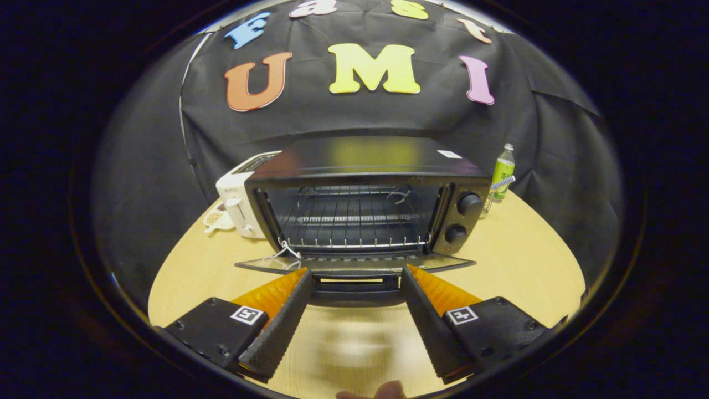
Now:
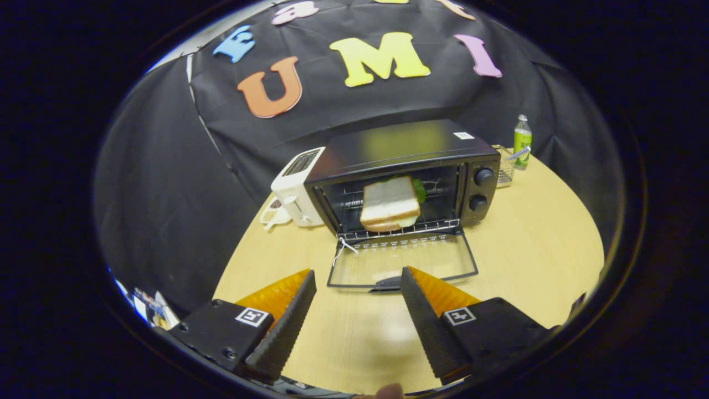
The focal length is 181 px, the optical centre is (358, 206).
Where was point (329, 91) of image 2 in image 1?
[310, 94]
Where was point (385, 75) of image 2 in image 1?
[373, 87]
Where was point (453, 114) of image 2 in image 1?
[433, 137]
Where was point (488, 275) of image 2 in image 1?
hidden
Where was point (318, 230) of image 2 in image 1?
[261, 244]
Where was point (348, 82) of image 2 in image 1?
[332, 87]
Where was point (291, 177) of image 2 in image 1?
[238, 175]
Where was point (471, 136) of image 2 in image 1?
[457, 156]
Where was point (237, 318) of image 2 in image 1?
on the gripper
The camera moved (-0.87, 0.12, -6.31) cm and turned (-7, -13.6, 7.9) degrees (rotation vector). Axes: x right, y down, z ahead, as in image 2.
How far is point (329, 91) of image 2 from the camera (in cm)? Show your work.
Same point in image 1: (310, 94)
Lens distortion: too large to triangulate
Estimated depth ≈ 53.5 cm
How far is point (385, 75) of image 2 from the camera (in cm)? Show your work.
Same point in image 1: (373, 87)
Lens distortion: too large to triangulate
Estimated depth ≈ 48.1 cm
